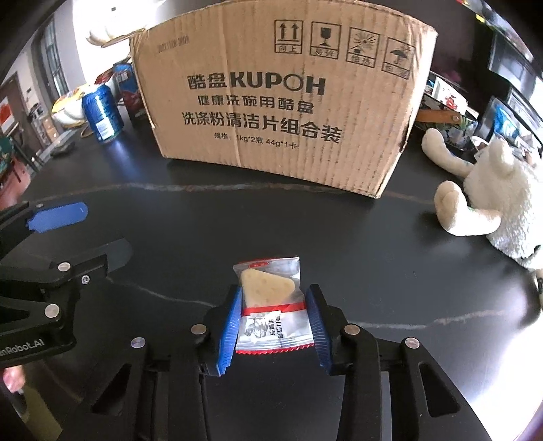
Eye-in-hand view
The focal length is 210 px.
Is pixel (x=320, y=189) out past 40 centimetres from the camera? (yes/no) no
